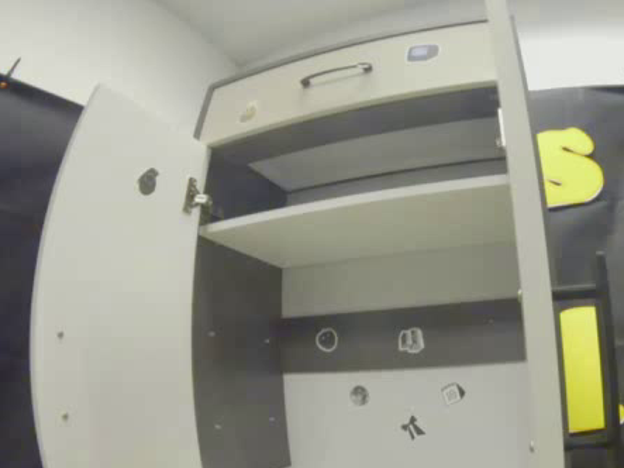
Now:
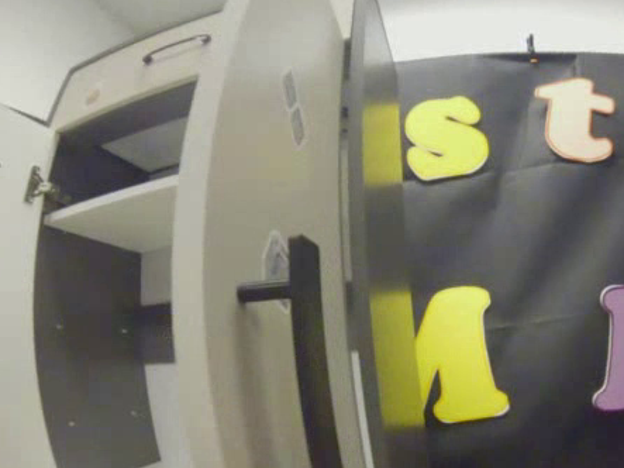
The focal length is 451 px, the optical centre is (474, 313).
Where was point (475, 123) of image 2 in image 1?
[589, 153]
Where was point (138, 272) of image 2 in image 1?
[280, 286]
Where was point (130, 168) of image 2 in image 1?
[272, 187]
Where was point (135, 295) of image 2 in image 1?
[277, 307]
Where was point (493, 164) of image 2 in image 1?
[608, 192]
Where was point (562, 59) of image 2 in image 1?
out of view
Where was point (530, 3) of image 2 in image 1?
out of view
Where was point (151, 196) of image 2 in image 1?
[324, 214]
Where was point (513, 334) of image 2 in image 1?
out of view
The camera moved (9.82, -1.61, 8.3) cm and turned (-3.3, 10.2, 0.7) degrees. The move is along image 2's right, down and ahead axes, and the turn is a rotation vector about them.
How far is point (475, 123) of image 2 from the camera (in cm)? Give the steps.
Same point in image 1: (589, 153)
Lens distortion: too large to triangulate
Depth by eye ≈ 98.6 cm
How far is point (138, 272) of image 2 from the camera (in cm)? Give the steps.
Same point in image 1: (280, 286)
Lens distortion: too large to triangulate
Depth by eye ≈ 66.9 cm
